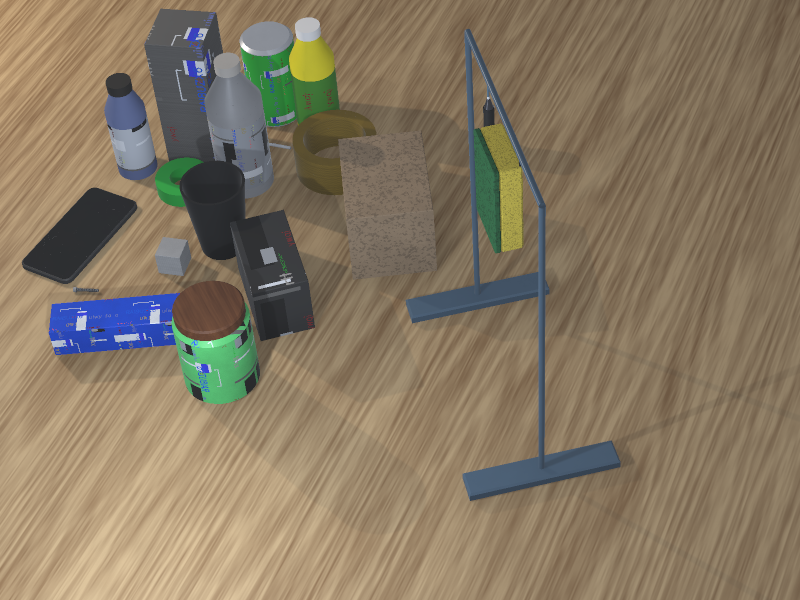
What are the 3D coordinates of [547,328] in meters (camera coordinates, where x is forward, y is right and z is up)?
(1.879, 0.164, -0.032)

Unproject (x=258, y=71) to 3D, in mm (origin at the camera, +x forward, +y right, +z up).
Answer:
(2072, -173, 280)

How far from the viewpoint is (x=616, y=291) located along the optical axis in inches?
75.25

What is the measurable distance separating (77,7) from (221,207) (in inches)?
22.74

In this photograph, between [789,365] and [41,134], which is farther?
[41,134]

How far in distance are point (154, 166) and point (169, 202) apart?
0.222ft

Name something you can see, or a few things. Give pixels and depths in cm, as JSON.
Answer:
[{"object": "cup", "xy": [214, 205], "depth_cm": 190.4}, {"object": "jar", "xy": [215, 342], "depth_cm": 175.8}]

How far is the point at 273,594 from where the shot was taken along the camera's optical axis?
1661 millimetres

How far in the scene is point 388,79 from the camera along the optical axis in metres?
2.192

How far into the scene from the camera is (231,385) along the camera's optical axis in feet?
5.929

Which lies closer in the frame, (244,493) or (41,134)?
(244,493)

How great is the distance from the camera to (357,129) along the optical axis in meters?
2.074

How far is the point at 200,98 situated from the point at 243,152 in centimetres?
8.5

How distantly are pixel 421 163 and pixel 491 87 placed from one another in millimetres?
368

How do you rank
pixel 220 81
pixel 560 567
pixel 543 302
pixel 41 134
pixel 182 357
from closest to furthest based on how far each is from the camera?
pixel 543 302 < pixel 560 567 < pixel 182 357 < pixel 220 81 < pixel 41 134

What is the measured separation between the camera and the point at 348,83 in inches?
86.26

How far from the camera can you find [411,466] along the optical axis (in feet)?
5.770

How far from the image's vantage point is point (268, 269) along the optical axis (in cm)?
185.8
